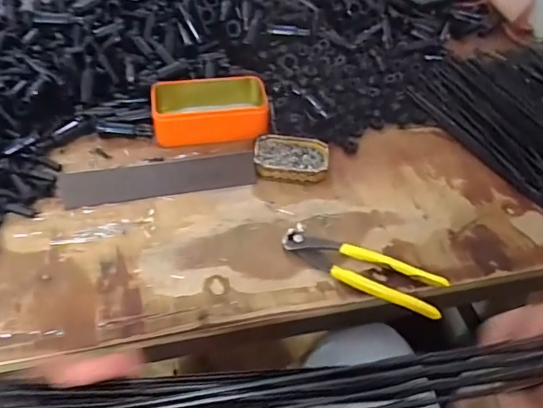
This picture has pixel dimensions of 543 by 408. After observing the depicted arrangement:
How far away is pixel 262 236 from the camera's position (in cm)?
50.9

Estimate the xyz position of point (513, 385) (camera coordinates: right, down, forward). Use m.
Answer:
(0.127, 0.096, 0.250)

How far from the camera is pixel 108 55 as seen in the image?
0.65 meters

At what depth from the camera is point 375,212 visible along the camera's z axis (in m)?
0.54

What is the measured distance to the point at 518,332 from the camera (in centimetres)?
25.9

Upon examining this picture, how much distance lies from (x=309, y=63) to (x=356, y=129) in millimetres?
121

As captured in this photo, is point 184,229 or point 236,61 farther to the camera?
point 236,61

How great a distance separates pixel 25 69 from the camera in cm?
59.5

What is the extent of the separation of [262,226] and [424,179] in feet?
0.68

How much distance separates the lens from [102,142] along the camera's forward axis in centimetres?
58.3

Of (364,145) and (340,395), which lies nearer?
(340,395)

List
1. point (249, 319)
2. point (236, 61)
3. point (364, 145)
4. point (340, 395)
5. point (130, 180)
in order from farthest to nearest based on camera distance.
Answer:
point (236, 61) → point (364, 145) → point (130, 180) → point (249, 319) → point (340, 395)

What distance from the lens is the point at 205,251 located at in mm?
491

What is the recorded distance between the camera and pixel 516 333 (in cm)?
25.9

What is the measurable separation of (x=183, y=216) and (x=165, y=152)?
10.9cm

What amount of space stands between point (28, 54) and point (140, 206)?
0.27m

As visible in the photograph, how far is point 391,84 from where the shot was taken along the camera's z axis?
2.134 feet

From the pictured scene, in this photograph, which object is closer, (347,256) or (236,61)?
(347,256)

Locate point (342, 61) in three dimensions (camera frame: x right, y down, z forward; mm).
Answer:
(102, -203, 673)

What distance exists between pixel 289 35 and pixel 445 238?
1.234ft

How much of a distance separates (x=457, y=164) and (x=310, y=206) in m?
0.20

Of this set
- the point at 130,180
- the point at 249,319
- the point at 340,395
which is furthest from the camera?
the point at 130,180

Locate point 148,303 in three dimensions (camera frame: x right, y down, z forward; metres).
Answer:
(-0.117, 0.094, 0.447)
